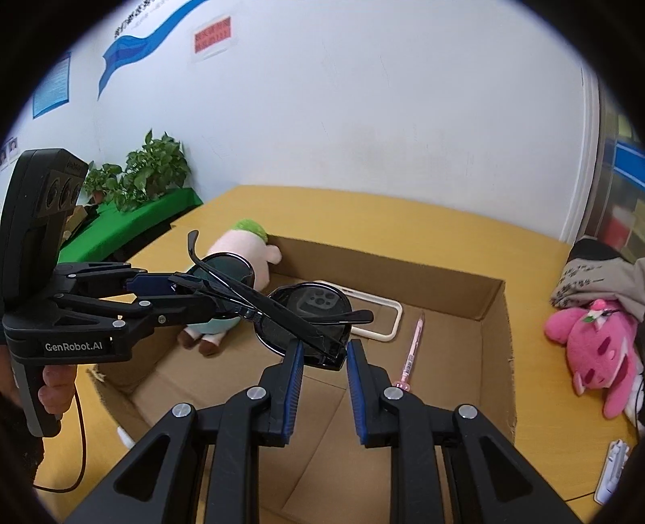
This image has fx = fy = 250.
Taking depth into account, the pink pen seen at (x=411, y=351) and the point at (x=159, y=315) are 277 mm apart.
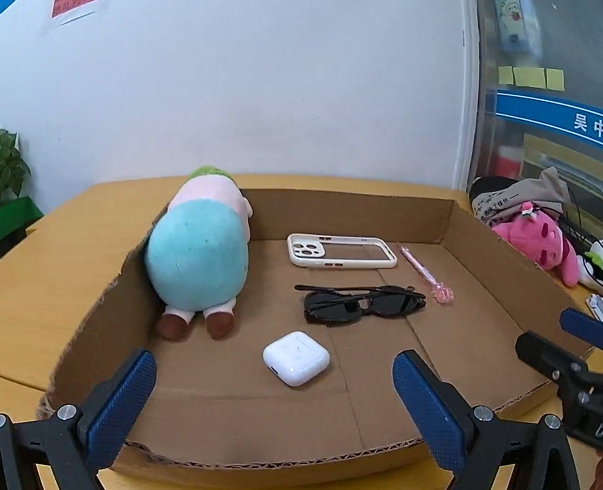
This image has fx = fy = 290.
Taking depth into account, the plush toy seen at (x=199, y=262) and the pink pen seen at (x=423, y=274) are 280 mm apart.
